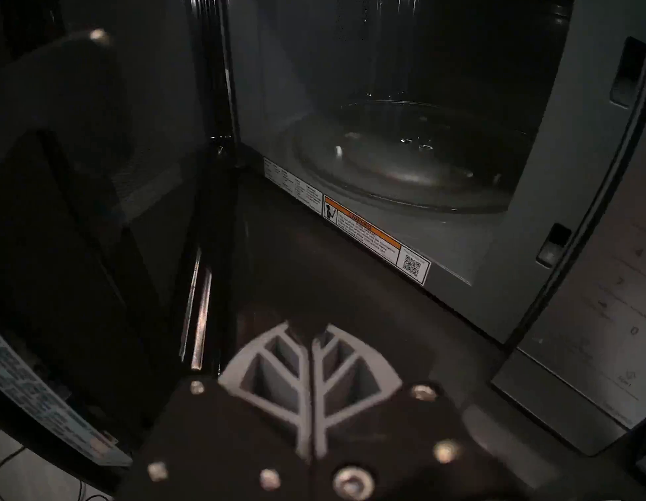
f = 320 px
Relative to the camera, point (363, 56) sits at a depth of 49.9 cm.
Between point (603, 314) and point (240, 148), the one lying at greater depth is point (240, 148).
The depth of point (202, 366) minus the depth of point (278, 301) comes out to -10.4 cm.
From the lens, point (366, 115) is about 48.8 cm away.
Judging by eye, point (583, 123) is 14.0 cm from the camera.
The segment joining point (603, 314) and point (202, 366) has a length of 21.0 cm.
